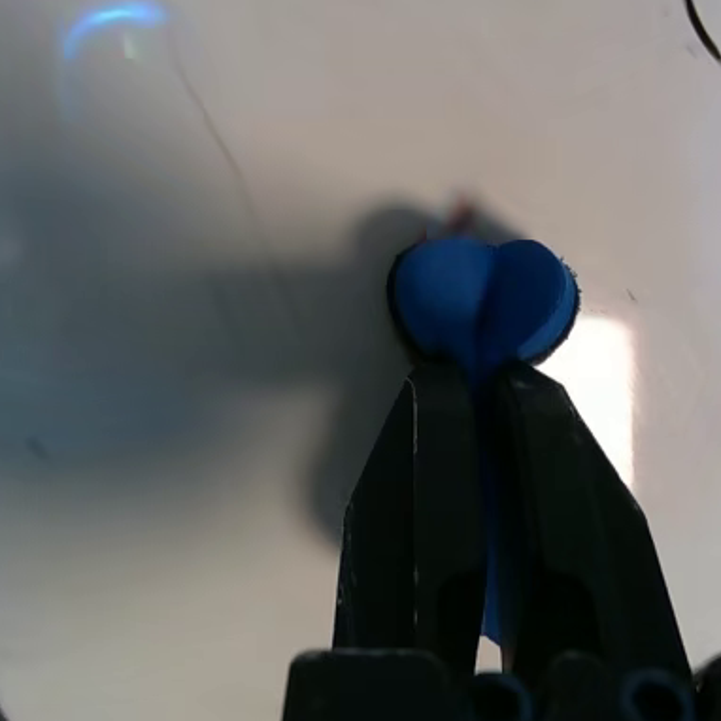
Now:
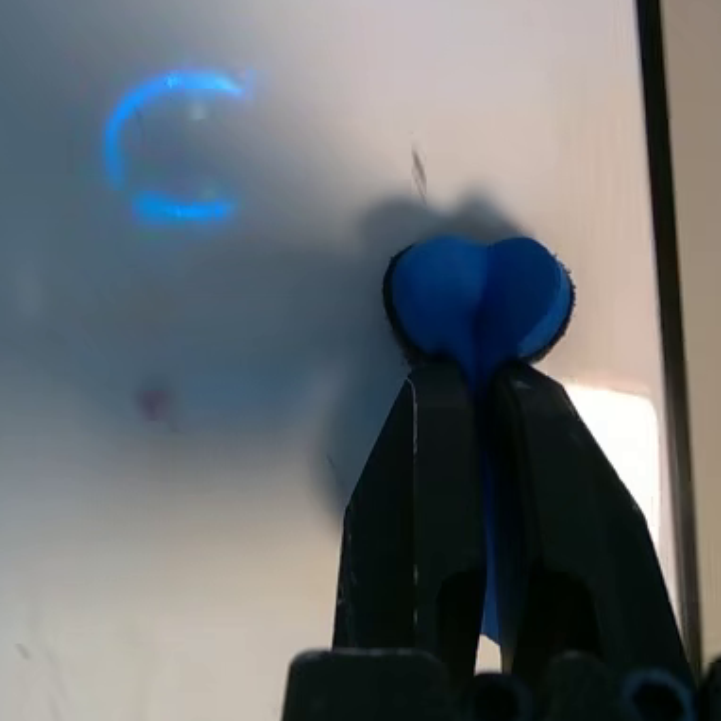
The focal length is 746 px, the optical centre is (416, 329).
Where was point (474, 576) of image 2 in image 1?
on the gripper
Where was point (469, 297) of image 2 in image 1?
moved
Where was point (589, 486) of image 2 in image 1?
on the gripper
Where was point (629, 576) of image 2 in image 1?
on the gripper
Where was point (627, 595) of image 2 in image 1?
on the gripper
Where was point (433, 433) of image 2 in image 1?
on the gripper
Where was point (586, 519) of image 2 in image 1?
on the gripper
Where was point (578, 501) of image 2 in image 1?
on the gripper
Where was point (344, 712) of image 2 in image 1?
on the gripper
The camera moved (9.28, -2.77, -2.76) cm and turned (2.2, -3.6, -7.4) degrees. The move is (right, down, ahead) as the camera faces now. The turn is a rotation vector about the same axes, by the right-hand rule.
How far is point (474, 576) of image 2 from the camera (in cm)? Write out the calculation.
Match in image 1: it moves with the camera, so can't triangulate
Depth by eye ≈ 8.0 cm
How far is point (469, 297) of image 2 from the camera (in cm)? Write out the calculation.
Match in image 1: it moved, so can't triangulate
Depth by eye ≈ 12.4 cm
